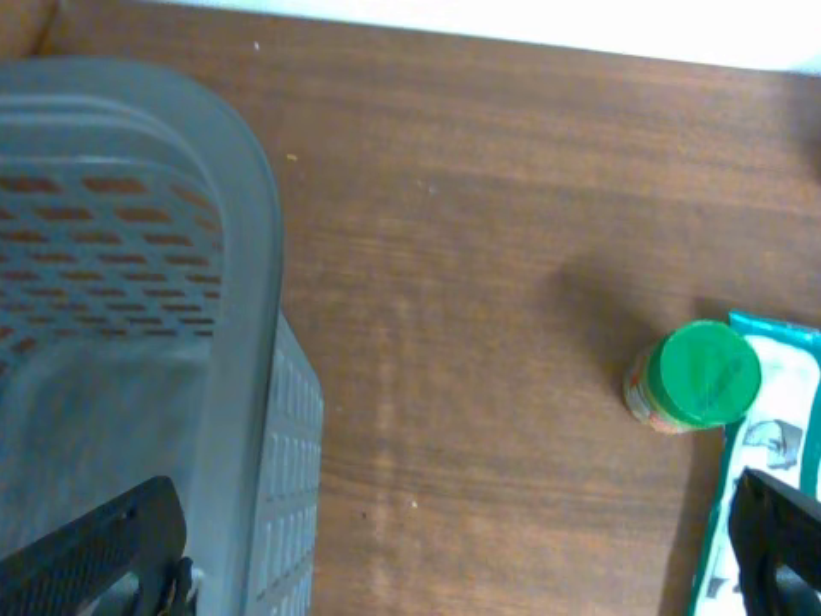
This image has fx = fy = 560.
Judging by the picture, is the gripper right of the grey basket at (110, 367) or left of it?
A: right B: left
A

Choose right or left: where is the grey basket at (110, 367) relative to the jar in the photo?
A: right B: left
B

